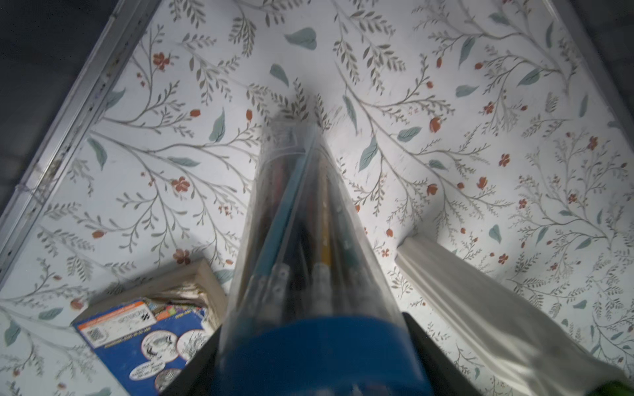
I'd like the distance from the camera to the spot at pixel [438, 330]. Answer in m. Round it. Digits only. 0.34
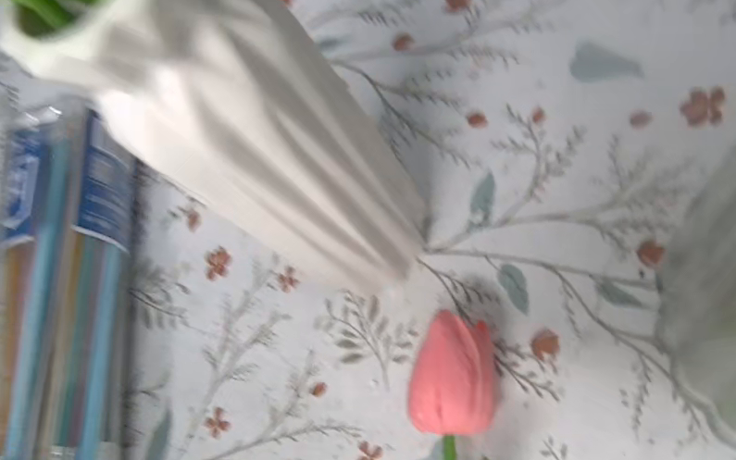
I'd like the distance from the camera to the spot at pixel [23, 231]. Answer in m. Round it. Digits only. 0.31
